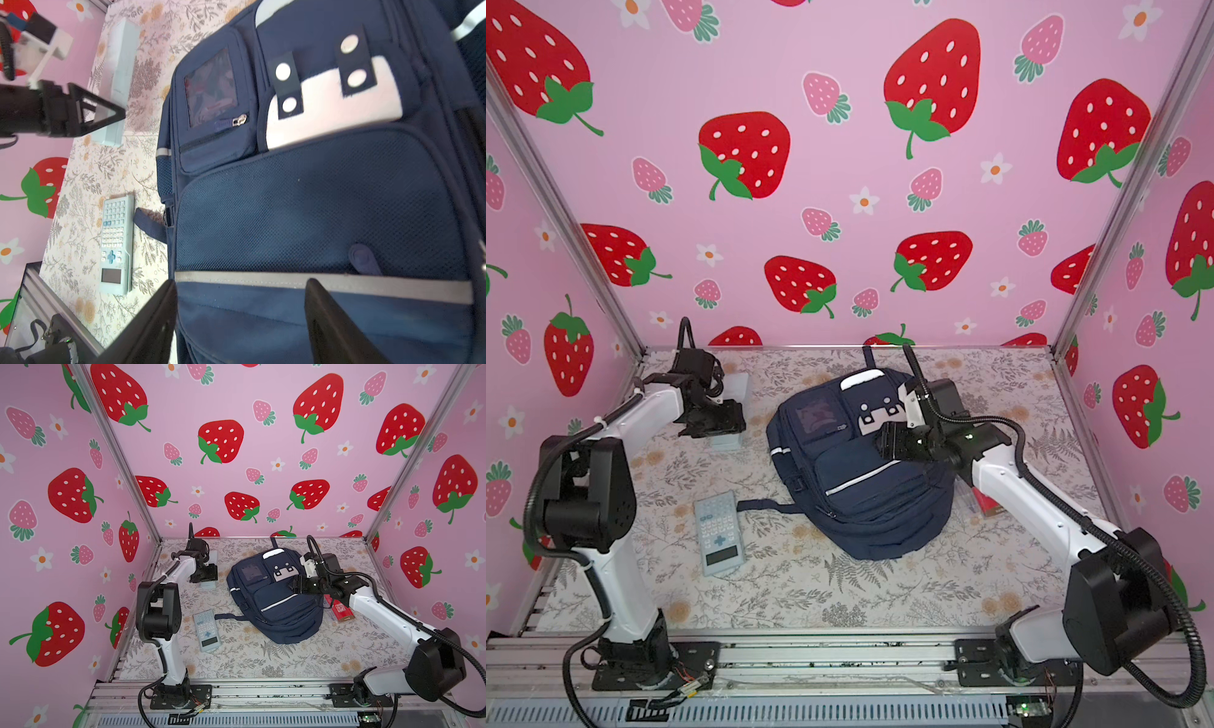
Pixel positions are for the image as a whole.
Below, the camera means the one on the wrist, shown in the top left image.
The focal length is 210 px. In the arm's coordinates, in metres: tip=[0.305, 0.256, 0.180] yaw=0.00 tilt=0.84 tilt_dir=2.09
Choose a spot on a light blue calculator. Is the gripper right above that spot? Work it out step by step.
Light blue calculator: pixel (115, 243)
Going straight down, the gripper lands at: (284, 265)
Offset right in the picture ≈ -0.345 m
Offset up in the picture ≈ -0.001 m
Picture right, in the arm's axes = (cos(yaw), sin(yaw)) = (cos(0.00), sin(0.00)) = (1.000, 0.000)
Picture up, in the arm's axes = (-sin(yaw), cos(yaw)) = (0.000, 1.000)
Move = offset right × picture right + offset up × picture up = -0.345 × (1.000, 0.000) + (-0.001) × (0.000, 1.000) = (-0.345, -0.001) m
New position = tip + move = (0.305, 0.256) + (-0.345, -0.001) = (-0.040, 0.255) m
Distance to move = √((-0.345)² + (-0.001)²) = 0.345 m
Lined up (within 0.02 m)? 0.345 ≥ 0.02, so no
